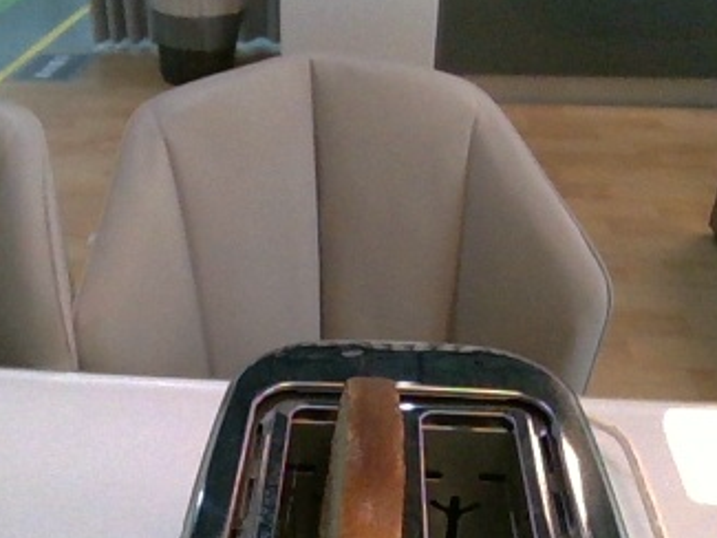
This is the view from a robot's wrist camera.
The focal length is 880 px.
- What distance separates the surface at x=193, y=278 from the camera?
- 84.5 centimeters
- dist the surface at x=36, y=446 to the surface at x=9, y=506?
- 6.4 centimeters
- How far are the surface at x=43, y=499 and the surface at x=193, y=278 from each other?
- 30.9 centimeters
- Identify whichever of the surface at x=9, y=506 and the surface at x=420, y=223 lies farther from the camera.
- the surface at x=420, y=223
